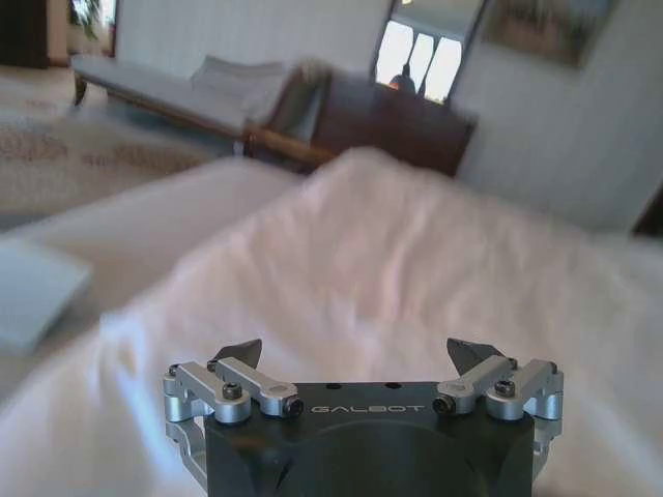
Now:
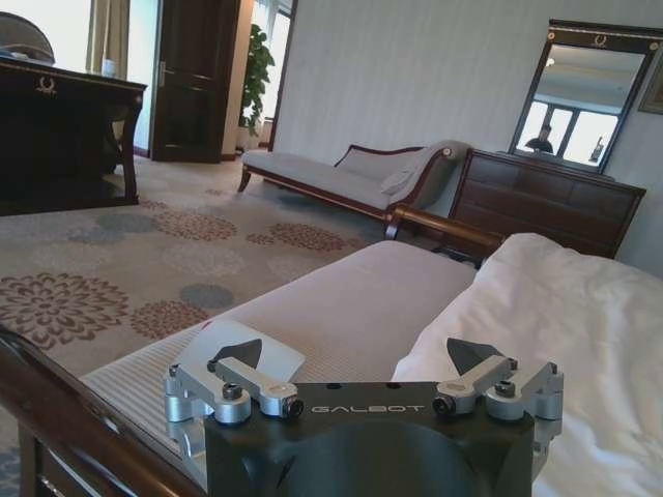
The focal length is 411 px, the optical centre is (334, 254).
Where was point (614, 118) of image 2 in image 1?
[459, 45]
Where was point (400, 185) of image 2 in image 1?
[261, 105]
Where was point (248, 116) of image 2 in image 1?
[80, 11]
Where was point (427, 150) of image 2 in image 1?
[287, 68]
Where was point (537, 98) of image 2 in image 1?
[395, 19]
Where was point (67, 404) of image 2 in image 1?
out of view
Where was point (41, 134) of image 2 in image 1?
out of view
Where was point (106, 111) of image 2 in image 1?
out of view
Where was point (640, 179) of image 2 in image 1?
[477, 107]
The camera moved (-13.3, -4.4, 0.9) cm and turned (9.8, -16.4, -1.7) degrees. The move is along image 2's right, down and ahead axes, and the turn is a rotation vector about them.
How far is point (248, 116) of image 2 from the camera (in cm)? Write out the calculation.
Match in image 1: (80, 11)
Lens distortion: small
Without the rotation = (80, 11) rotated by (-9.8, 16.4, 1.7) degrees = (239, 114)
Disparity in x = 239 - 248 = -9 px, too small to triangulate
Depth ≈ 530.3 cm
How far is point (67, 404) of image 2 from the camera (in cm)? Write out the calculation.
Match in image 1: out of view, so can't triangulate
Depth ≈ 42.1 cm
